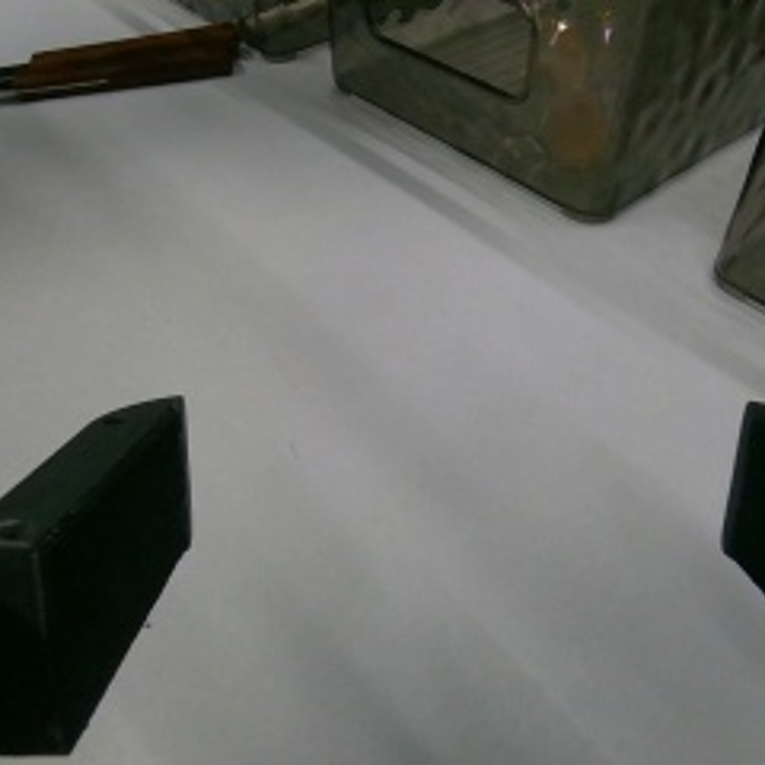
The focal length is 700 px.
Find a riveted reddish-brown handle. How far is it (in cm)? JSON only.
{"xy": [189, 55], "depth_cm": 31.8}
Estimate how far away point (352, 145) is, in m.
0.28
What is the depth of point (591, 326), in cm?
20.0
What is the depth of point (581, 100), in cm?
21.1
